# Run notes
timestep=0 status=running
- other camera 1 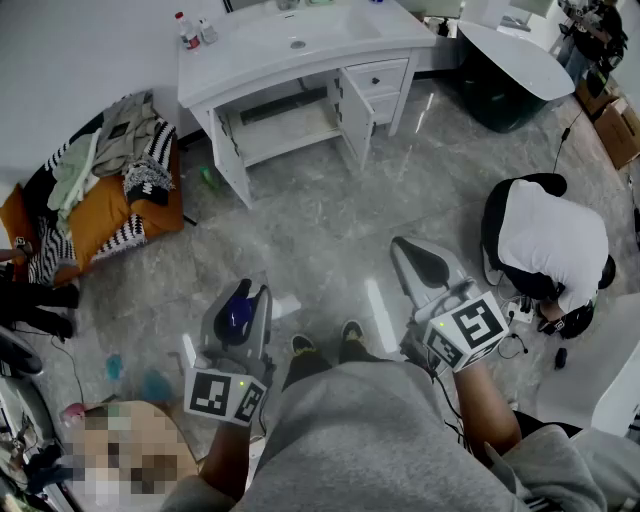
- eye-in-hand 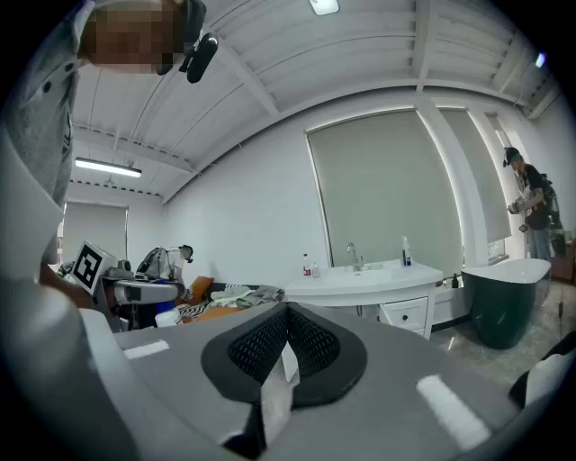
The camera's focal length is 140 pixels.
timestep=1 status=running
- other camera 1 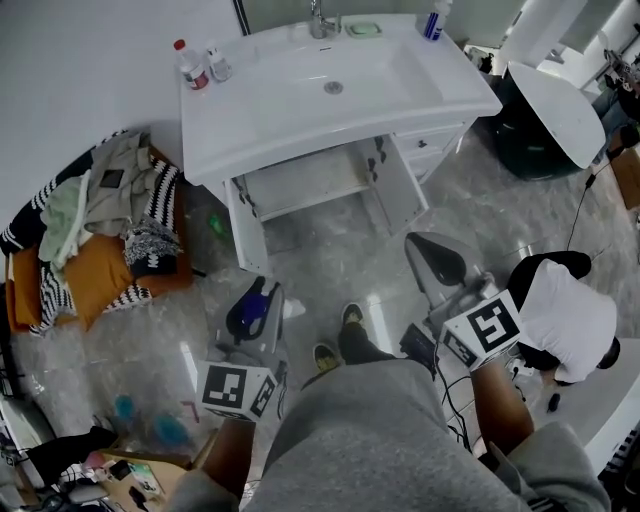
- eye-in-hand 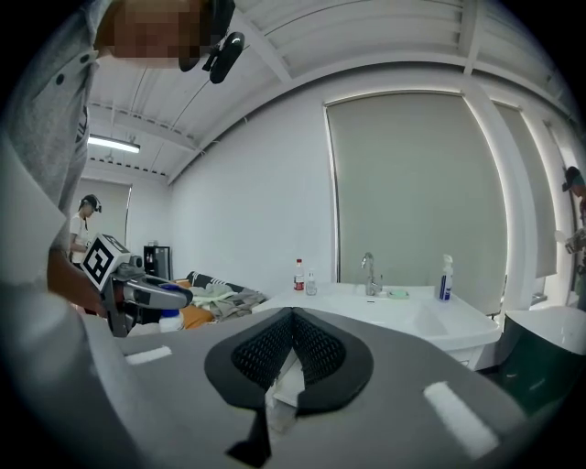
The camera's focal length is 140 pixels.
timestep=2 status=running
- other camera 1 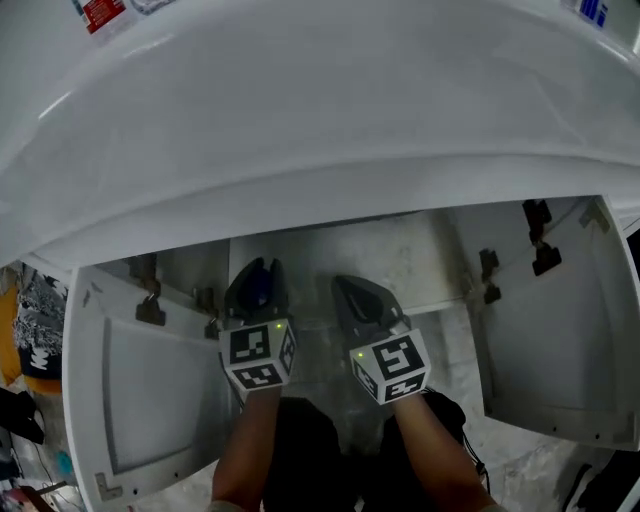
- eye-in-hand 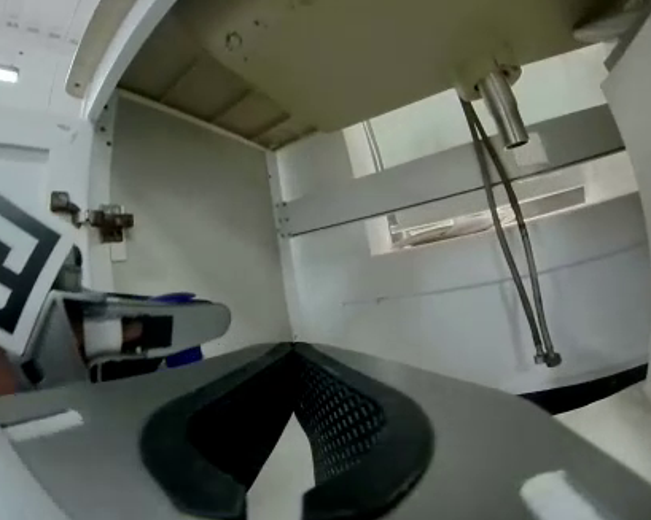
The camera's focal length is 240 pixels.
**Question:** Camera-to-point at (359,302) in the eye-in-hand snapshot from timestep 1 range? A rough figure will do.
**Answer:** approx. 2 feet

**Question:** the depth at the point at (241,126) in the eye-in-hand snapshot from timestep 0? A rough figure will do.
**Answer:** approx. 5 feet

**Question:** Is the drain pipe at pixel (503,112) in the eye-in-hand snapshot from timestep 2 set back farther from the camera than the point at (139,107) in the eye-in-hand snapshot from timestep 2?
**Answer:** nope

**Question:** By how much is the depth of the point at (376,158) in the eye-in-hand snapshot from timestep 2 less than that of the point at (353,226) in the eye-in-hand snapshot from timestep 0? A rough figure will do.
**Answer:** 2 feet

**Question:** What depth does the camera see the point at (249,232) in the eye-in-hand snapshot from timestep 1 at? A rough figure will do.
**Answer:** approx. 4 feet

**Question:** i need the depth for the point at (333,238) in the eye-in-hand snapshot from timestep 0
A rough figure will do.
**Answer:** approx. 5 feet

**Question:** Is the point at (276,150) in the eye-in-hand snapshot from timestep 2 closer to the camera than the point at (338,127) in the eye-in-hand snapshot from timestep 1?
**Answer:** yep

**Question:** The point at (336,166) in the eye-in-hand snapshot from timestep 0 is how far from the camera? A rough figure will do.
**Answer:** approx. 5 feet

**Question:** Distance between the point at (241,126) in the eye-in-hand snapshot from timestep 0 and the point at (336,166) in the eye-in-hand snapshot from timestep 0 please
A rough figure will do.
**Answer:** approx. 5 feet

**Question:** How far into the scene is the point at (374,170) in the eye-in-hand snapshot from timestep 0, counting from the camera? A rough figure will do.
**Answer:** approx. 4 feet

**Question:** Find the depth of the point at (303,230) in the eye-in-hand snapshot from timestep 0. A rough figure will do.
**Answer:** approx. 5 feet

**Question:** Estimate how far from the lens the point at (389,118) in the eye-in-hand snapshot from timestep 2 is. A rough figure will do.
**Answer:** approx. 2 feet

